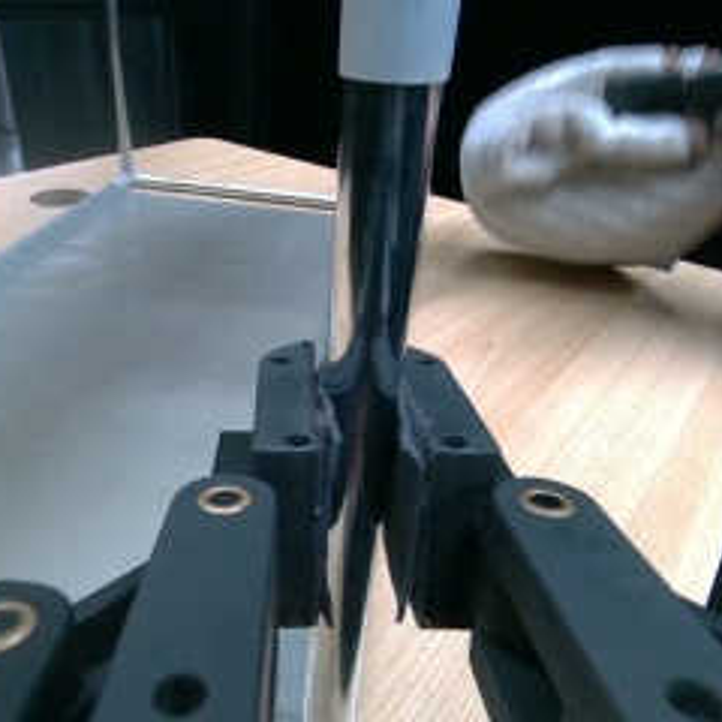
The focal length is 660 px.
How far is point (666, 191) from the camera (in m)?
0.369
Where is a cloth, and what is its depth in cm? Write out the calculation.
Position in the image: (603, 188)
Edge pixels: (606, 49), (606, 263)
Apparent size = 263 - 49 = 214 px
Real size ≈ 12.6 cm
Depth = focal length × real size / apparent size = 660 × 12.6 / 214 = 38.9 cm
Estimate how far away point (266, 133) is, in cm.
157.3
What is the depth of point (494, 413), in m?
0.313
